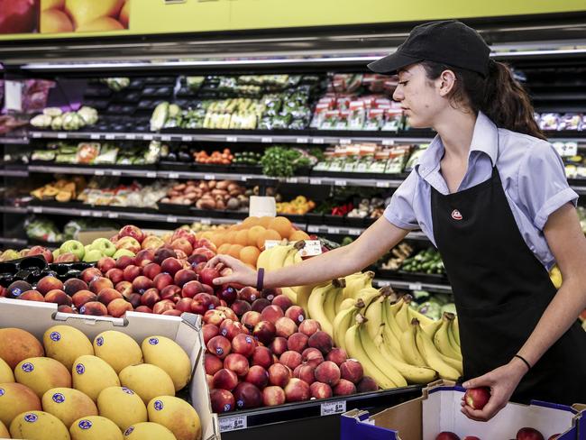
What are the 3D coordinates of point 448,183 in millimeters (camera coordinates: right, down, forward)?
(453, -106, 1971)

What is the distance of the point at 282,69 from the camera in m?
6.31

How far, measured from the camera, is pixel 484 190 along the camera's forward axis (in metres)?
1.85

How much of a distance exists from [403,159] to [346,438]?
4.44 meters

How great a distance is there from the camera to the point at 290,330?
87.6 inches

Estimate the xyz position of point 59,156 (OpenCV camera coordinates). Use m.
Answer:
(-2.45, -0.67, 7.11)

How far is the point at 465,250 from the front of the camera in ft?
6.19

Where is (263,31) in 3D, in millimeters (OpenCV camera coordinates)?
(-239, -1542, 5520)

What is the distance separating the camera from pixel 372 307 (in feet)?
7.98

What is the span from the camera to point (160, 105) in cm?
671

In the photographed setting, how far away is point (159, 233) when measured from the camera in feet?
19.4

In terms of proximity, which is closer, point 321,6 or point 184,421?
point 184,421

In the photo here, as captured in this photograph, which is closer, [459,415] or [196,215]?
[459,415]

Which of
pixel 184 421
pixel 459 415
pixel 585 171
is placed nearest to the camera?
pixel 184 421

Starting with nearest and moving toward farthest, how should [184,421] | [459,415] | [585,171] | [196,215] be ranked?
[184,421] < [459,415] < [585,171] < [196,215]

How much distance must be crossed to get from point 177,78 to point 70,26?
4.31ft

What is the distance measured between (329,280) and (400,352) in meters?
0.37

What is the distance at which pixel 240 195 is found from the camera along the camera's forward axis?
6340mm

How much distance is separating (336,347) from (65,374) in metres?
1.07

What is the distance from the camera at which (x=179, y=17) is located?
5.75m

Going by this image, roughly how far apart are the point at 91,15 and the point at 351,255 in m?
4.79

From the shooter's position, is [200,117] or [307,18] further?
[200,117]

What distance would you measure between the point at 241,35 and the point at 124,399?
15.4 ft
